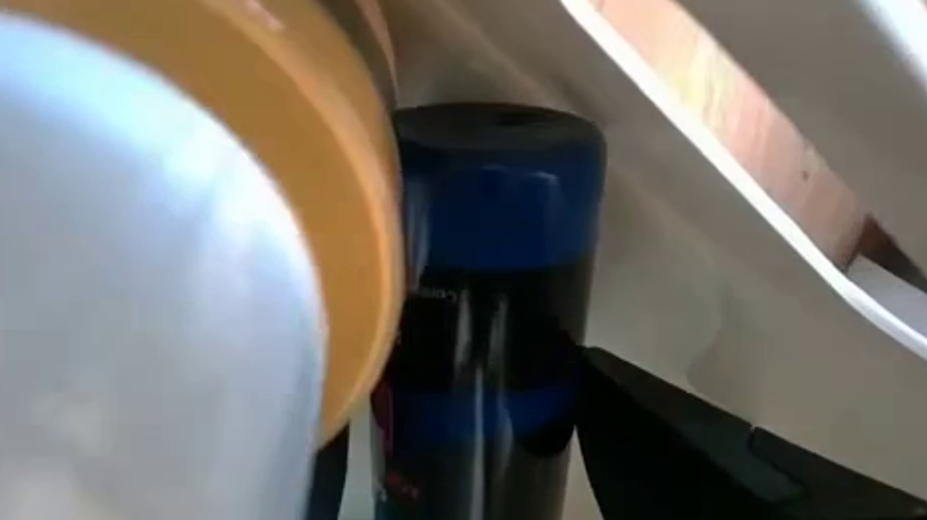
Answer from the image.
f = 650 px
(1) Work out where to send the fingers, relative to themselves, to reach the blue bottle seen at (475, 346). (Unit: centimetres) A rough figure will do. Reply in plain English.
Solution: I can touch the blue bottle seen at (475, 346) with my fingertips by moving 0 cm to the left, 2 cm up and 2 cm back.
